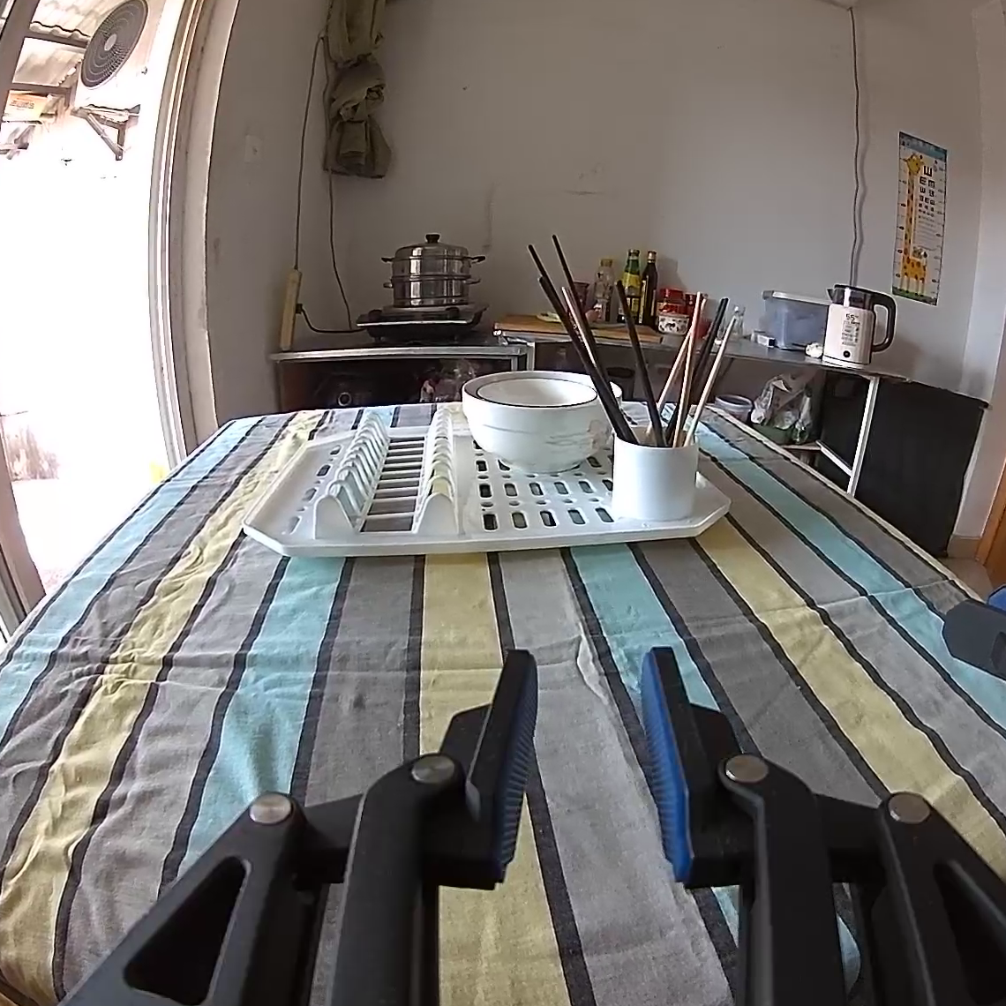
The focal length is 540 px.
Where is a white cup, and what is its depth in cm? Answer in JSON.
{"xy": [655, 481], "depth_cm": 41.2}
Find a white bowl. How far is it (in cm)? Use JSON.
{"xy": [542, 422], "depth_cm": 46.2}
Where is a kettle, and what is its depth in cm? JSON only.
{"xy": [851, 330], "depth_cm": 134.2}
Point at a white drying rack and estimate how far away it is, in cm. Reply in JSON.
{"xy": [375, 489], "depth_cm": 46.4}
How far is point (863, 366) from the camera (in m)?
1.37
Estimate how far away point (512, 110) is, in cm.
143.4
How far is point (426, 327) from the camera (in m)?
1.34
